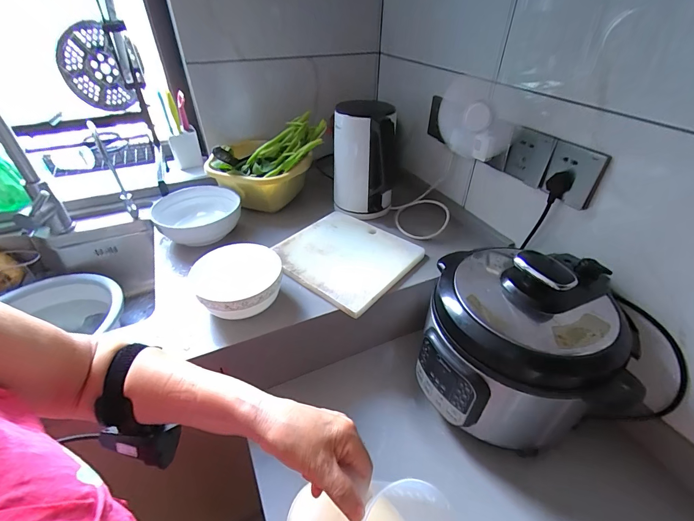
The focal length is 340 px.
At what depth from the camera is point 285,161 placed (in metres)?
0.78

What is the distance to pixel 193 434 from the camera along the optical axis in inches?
26.74

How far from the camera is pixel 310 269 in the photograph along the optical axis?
645 mm

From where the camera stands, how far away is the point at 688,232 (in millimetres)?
554

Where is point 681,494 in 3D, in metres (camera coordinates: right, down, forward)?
(0.485, 0.338, 0.486)

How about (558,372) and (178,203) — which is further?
(178,203)

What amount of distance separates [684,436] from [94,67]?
1402 mm

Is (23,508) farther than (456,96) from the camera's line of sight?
No

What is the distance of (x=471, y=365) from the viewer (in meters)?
0.45

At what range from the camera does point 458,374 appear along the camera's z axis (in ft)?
1.50

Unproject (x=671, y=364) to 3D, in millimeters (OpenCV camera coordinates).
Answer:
(522, 167, 539)

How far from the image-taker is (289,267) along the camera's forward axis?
0.65m

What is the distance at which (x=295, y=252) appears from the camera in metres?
0.69

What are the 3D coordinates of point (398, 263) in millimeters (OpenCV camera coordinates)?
(100, 5, 654)

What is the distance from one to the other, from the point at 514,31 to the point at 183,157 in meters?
1.35

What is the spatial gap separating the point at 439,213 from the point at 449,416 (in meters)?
0.45

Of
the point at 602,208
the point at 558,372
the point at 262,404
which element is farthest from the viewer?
the point at 602,208

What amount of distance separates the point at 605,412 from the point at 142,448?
0.68 metres

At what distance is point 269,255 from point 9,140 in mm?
627

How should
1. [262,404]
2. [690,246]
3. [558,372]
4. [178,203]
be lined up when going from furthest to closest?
[178,203] → [690,246] → [558,372] → [262,404]

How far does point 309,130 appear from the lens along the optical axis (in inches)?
32.55

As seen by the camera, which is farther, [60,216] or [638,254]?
[60,216]

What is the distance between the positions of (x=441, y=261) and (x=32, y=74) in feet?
3.29
